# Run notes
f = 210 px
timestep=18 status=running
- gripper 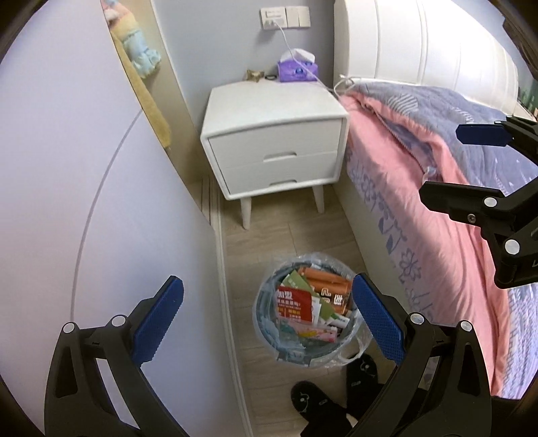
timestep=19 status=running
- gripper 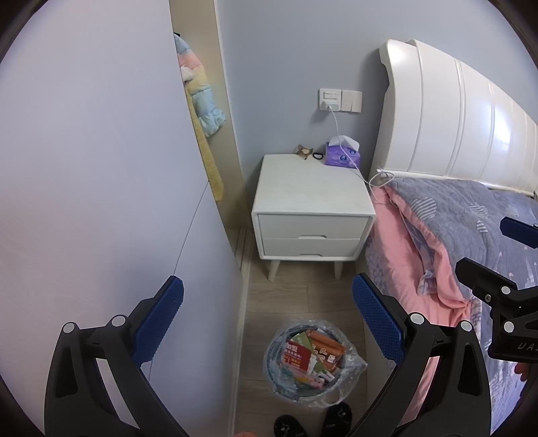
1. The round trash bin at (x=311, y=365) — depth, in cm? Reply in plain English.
Seen from the camera, the round trash bin at (x=311, y=365) lies at a depth of 48.4 cm.
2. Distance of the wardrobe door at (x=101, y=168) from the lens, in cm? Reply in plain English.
The wardrobe door at (x=101, y=168) has a depth from the camera of 17.3 cm.
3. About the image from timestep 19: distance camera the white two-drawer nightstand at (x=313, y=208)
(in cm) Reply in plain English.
The camera sees the white two-drawer nightstand at (x=313, y=208) at a depth of 61.3 cm.
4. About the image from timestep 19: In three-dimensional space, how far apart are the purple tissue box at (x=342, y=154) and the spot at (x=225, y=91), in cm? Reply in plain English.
The purple tissue box at (x=342, y=154) and the spot at (x=225, y=91) sit about 48.7 cm from each other.
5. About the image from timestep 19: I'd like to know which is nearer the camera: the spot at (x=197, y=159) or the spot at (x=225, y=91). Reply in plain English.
Looking at the spot at (x=197, y=159) and the spot at (x=225, y=91), what sits nearer the lens is the spot at (x=197, y=159).
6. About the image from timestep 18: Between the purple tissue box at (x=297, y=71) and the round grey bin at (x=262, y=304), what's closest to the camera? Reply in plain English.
Of the round grey bin at (x=262, y=304) and the purple tissue box at (x=297, y=71), the one nearer the lens is the round grey bin.
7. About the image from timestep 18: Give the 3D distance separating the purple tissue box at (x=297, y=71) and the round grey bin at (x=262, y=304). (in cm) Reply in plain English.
Between the purple tissue box at (x=297, y=71) and the round grey bin at (x=262, y=304), the distance is 71.2 cm.
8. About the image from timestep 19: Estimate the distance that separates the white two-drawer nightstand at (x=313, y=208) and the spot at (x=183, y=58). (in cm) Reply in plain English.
The estimated distance from the spot at (x=183, y=58) to the white two-drawer nightstand at (x=313, y=208) is 64.5 cm.
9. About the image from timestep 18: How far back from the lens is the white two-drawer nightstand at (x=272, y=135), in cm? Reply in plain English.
The range from the camera to the white two-drawer nightstand at (x=272, y=135) is 50.2 cm.
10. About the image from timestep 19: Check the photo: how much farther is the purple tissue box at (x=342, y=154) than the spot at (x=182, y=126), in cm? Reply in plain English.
The difference in camera distance, the purple tissue box at (x=342, y=154) minus the spot at (x=182, y=126), is 34.9 cm.
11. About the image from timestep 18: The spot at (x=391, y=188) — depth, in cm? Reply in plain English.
In camera coordinates, the spot at (x=391, y=188) has a depth of 43.4 cm.
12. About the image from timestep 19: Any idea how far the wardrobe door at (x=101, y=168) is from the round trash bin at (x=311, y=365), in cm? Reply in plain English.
Taking depth into account, the wardrobe door at (x=101, y=168) and the round trash bin at (x=311, y=365) are 65.5 cm apart.
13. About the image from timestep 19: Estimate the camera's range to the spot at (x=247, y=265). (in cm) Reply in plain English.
The camera sees the spot at (x=247, y=265) at a depth of 100.2 cm.
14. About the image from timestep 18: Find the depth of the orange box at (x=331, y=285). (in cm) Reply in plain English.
Seen from the camera, the orange box at (x=331, y=285) lies at a depth of 45.9 cm.
